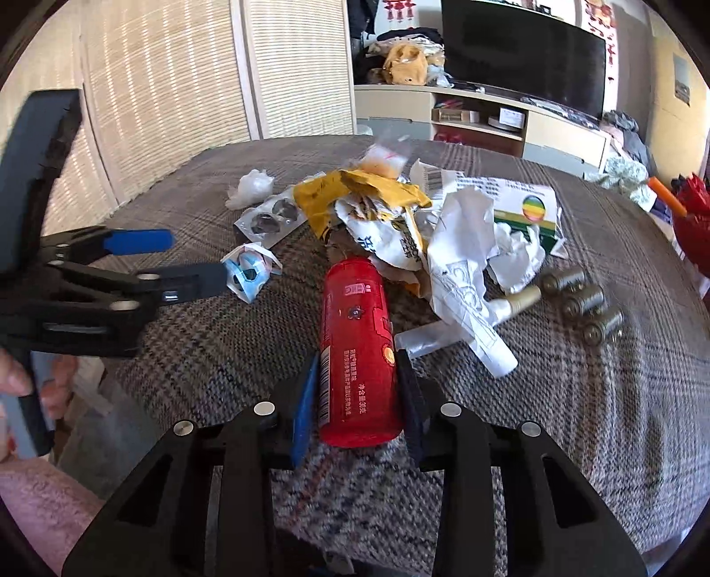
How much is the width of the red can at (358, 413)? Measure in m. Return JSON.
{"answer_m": 0.029}

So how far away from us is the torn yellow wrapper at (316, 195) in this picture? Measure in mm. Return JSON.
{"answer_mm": 159}

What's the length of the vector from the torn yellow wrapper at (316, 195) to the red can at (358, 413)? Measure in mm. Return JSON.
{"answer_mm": 127}

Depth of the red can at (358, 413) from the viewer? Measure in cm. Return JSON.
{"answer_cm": 8.4}

